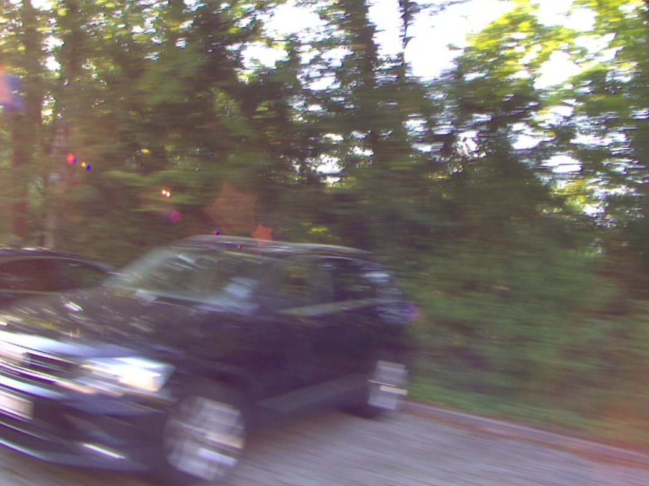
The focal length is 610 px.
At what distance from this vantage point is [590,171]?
25.8ft

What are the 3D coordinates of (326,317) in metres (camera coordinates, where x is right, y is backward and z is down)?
(0.01, -4.97, 0.59)

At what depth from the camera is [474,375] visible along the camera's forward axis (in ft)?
23.8

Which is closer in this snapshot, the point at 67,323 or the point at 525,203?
the point at 67,323

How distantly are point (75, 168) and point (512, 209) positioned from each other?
7.72m

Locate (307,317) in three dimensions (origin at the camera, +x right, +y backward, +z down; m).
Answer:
(-0.14, -4.71, 0.55)

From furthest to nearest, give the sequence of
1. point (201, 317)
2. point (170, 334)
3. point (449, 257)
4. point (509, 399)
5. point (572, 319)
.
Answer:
point (449, 257) > point (572, 319) > point (509, 399) > point (201, 317) > point (170, 334)

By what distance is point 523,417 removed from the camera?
20.7ft

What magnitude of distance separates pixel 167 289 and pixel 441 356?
5.01 metres

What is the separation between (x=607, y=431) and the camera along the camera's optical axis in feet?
19.0

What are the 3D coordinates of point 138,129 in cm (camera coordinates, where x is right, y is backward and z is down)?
(-279, -923, -164)

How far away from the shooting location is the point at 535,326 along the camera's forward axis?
7.23 m

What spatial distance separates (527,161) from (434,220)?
1.47 metres

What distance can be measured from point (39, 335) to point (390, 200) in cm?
527

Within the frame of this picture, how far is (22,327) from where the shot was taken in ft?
11.7

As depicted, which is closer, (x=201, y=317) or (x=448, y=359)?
(x=201, y=317)

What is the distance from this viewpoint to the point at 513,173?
29.1 ft

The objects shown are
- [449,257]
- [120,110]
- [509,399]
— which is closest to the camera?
[509,399]

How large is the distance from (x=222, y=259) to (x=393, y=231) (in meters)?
4.46

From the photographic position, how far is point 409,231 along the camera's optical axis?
354 inches

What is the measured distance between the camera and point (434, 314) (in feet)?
24.8

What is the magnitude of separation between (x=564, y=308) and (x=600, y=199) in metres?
1.78

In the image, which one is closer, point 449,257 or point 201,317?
point 201,317
